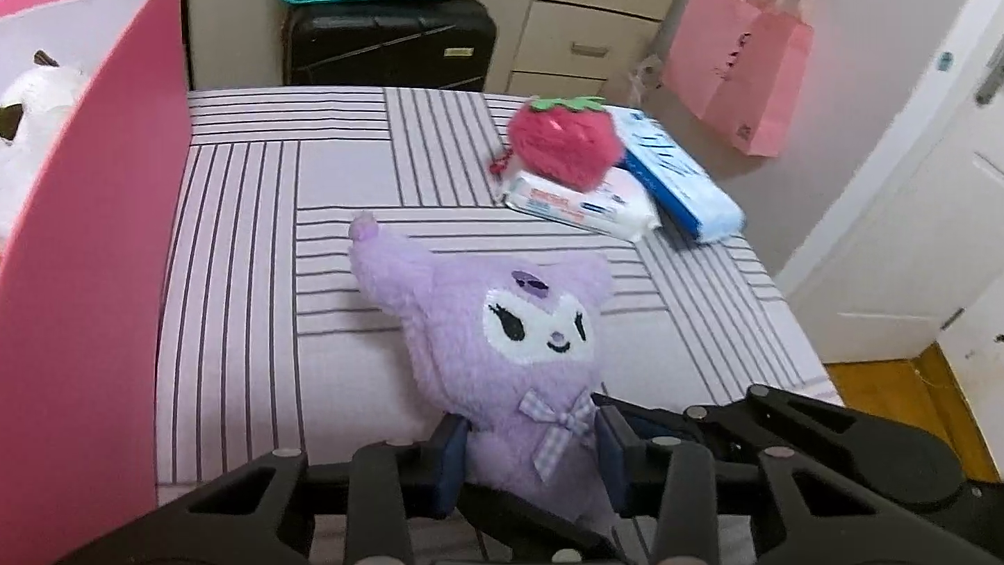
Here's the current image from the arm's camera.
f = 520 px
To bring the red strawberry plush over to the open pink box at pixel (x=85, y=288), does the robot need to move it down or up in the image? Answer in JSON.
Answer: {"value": "down"}
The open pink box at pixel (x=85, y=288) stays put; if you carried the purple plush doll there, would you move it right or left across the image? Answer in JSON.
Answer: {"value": "left"}
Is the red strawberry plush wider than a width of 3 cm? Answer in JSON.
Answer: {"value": true}
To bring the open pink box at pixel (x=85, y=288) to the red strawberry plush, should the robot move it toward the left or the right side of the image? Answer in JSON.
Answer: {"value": "right"}
